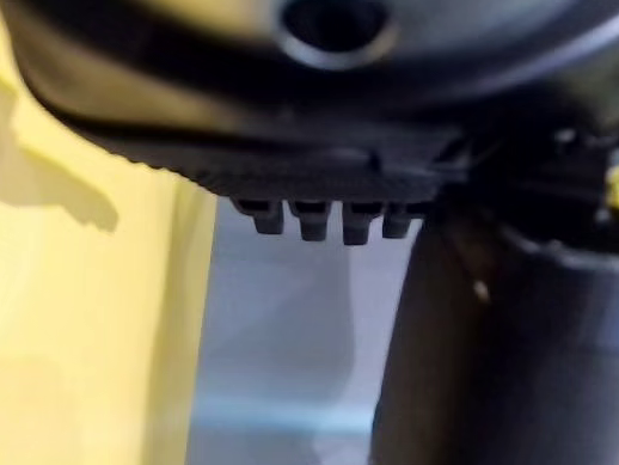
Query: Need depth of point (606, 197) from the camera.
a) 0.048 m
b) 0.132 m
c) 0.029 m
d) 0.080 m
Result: a
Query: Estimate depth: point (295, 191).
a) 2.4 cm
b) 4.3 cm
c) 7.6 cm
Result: c
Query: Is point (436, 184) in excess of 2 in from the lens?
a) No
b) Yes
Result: b
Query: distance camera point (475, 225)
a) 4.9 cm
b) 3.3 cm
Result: a
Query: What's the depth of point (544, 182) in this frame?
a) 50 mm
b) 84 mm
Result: a
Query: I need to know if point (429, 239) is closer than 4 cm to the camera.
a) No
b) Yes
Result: a
